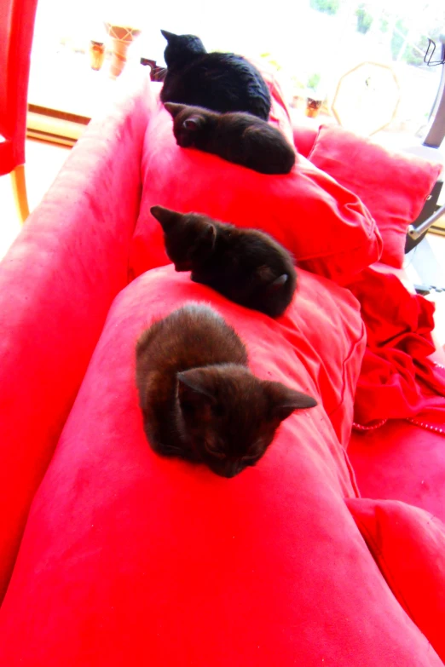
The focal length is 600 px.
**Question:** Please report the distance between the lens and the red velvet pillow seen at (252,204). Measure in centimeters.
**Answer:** 114.7 cm

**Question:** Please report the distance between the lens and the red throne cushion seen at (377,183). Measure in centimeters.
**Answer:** 149.3 cm

